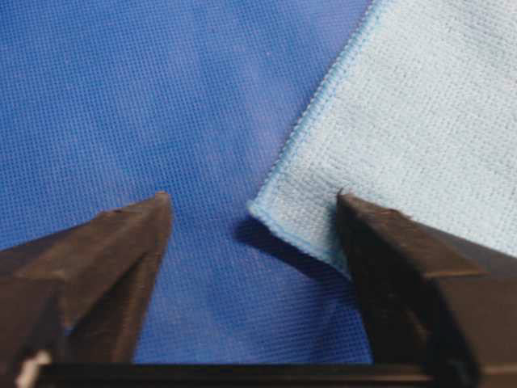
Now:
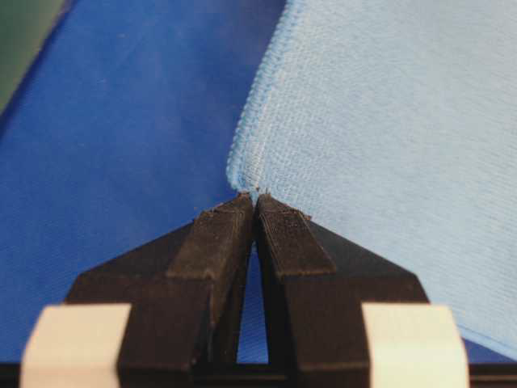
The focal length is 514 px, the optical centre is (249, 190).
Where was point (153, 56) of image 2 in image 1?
out of view
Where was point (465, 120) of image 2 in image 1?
out of view
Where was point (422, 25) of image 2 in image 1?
out of view
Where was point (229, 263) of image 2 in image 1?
on the gripper
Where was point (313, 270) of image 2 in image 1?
on the gripper
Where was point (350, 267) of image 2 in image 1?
on the gripper
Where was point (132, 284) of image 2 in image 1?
on the gripper
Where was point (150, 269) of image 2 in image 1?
on the gripper
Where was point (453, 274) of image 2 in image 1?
out of view
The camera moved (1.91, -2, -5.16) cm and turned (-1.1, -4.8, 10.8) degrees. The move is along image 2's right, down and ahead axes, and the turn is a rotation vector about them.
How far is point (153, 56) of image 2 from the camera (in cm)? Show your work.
Same point in image 1: out of view, so can't triangulate
Depth ≈ 24.3 cm
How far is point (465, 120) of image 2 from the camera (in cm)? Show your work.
Same point in image 1: out of view, so can't triangulate
Depth ≈ 19.7 cm
